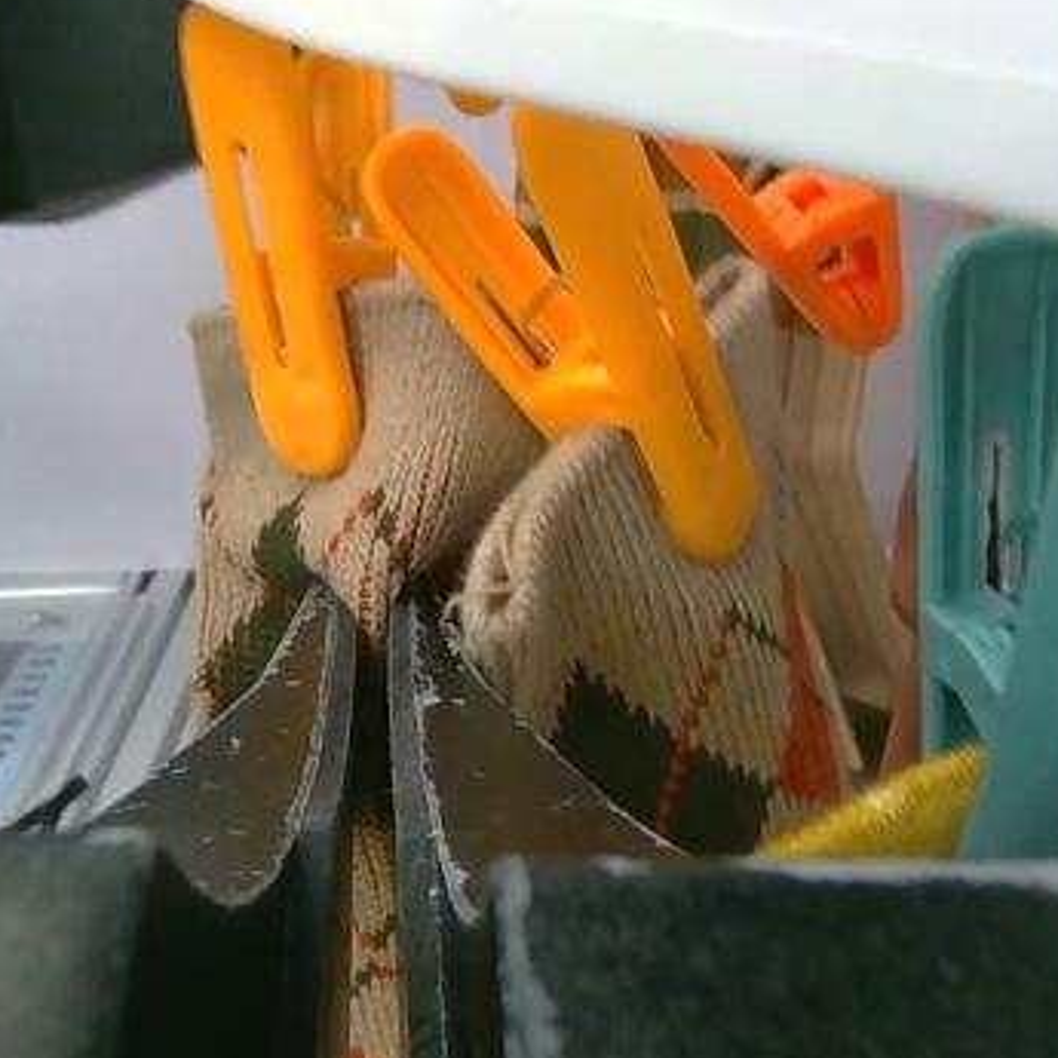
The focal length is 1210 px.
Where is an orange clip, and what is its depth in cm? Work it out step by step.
Location: (599, 341)
Edges: (505, 388), (679, 253)
Span in the image = √((679 - 505)² + (388 - 253)²) = 220 px
Actual span ≈ 2.4 cm
Distance from the camera = focal length × actual span / span in the image = 1210 × 2.4 / 220 = 13.2 cm
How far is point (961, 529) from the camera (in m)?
0.102
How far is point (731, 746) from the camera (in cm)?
14.6
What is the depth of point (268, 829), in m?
0.076
